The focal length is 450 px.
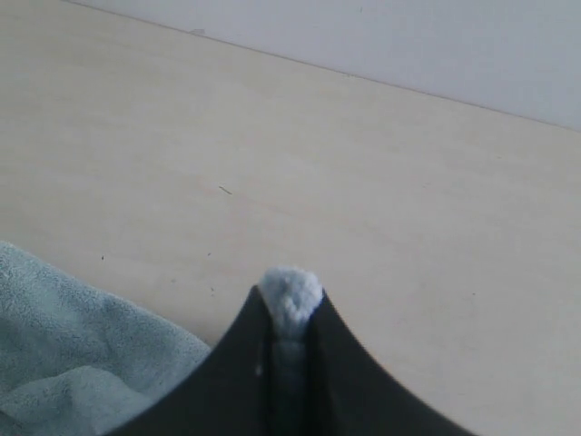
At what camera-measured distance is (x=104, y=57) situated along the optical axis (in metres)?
0.61

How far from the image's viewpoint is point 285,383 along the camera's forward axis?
0.10 meters

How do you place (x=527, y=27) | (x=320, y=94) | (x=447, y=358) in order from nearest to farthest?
(x=447, y=358)
(x=527, y=27)
(x=320, y=94)

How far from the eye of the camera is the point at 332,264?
48.1 centimetres

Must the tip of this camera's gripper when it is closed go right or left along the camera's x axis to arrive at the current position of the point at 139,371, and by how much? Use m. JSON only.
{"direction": "left", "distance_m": 0.125}

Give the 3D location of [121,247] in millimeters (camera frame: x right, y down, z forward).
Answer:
(-173, 50, 464)

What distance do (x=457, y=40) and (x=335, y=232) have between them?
28.7 centimetres

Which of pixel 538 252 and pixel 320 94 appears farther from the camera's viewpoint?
pixel 320 94

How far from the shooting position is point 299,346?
0.09m

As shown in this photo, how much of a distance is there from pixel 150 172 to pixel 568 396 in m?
0.49

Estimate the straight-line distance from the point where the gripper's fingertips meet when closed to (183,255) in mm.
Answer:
364

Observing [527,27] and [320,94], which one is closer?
[527,27]

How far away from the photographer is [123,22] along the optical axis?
649 mm

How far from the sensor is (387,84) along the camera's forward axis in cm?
64.0

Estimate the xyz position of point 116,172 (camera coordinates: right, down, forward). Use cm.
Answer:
(-19.6, -3.0, 51.2)

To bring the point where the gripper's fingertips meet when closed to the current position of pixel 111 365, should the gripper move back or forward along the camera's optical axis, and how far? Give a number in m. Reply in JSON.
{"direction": "forward", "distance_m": 0.264}

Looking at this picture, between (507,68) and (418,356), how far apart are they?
1.243ft

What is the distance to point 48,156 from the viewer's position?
0.51 m

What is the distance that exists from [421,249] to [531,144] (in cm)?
24.2

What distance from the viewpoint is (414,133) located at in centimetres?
59.7

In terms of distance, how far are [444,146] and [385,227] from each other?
0.517 feet

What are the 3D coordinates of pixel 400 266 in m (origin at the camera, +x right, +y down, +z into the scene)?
(0.122, 0.074, 0.490)

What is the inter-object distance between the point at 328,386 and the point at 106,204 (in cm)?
46.3

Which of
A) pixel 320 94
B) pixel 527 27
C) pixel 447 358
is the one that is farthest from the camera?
pixel 320 94

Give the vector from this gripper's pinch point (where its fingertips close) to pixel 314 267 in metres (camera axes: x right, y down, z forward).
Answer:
(0.028, 0.041, 0.356)

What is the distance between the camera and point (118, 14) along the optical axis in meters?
0.65

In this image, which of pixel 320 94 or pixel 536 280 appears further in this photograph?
pixel 320 94
